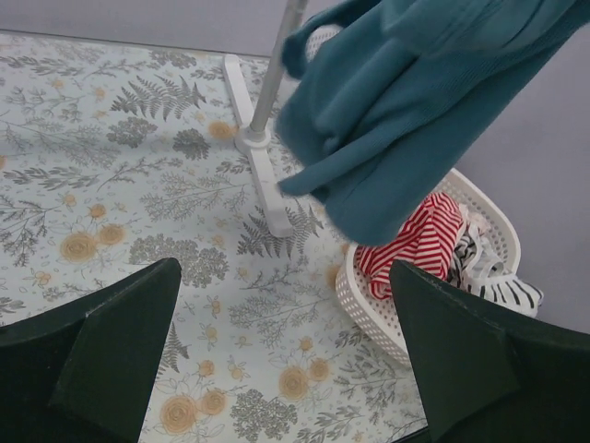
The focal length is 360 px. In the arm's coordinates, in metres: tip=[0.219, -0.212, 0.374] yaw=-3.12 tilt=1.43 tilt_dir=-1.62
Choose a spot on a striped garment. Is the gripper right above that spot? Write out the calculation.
Striped garment: pixel (427, 239)
Going straight down, the gripper lands at: (169, 377)
Error right in the picture ~ 0.307 m
Error up in the picture ~ 0.182 m
Picture right, in the arm's axes = (cos(yaw), sin(yaw)) = (cos(-3.12), sin(-3.12)) = (-1.000, -0.022)
Picture up, in the arm's axes = (-sin(yaw), cos(yaw)) = (0.022, -1.000)
Move = error right * picture right + error up * picture up = 0.307 * (-1.000, -0.022) + 0.182 * (0.022, -1.000) = (-0.303, -0.189) m
Target = tip + move = (0.219, -0.212) + (-0.303, -0.189) = (-0.084, -0.401) m
Distance to move = sqrt((-0.303)**2 + (-0.189)**2) = 0.357 m
Lined up (within 0.02 m)? 0.357 >= 0.02, so no
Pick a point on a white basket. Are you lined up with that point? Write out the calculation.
White basket: pixel (375, 316)
Going straight down, the gripper lands at: (169, 377)
Error right in the picture ~ 0.230 m
Error up in the picture ~ 0.074 m
Picture right, in the arm's axes = (cos(yaw), sin(yaw)) = (cos(-3.12), sin(-3.12)) = (-1.000, -0.022)
Picture up, in the arm's axes = (-sin(yaw), cos(yaw)) = (0.022, -1.000)
Move = error right * picture right + error up * picture up = 0.230 * (-1.000, -0.022) + 0.074 * (0.022, -1.000) = (-0.228, -0.079) m
Target = tip + move = (0.219, -0.212) + (-0.228, -0.079) = (-0.009, -0.291) m
Distance to move = sqrt((-0.228)**2 + (-0.079)**2) = 0.241 m
Lined up (within 0.02 m)? 0.241 >= 0.02, so no
